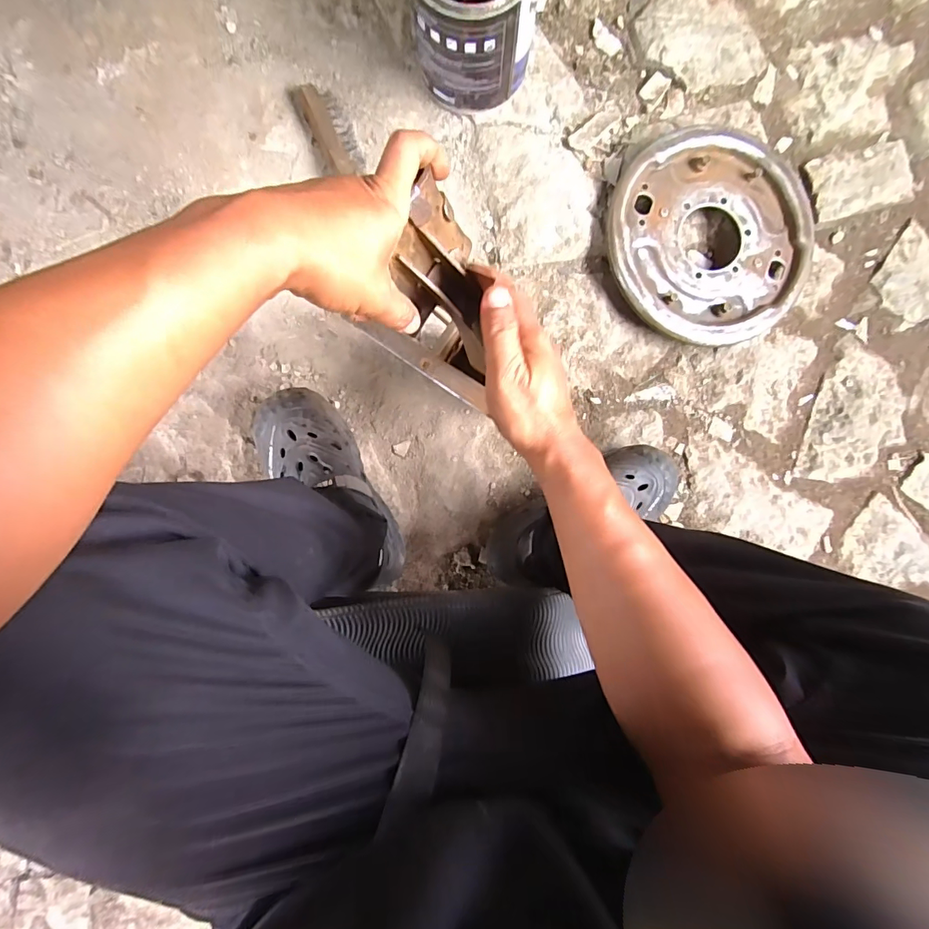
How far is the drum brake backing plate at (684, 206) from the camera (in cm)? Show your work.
Opposite edges: (707, 125), (707, 346)
Actual span ≈ 31.8 cm
Span in the image = 346 − 125 = 221 px
Focal length ≈ 460 px
Depth = focal length × actual span / span in the image = 460 × 31.8 / 221 = 66.2 cm
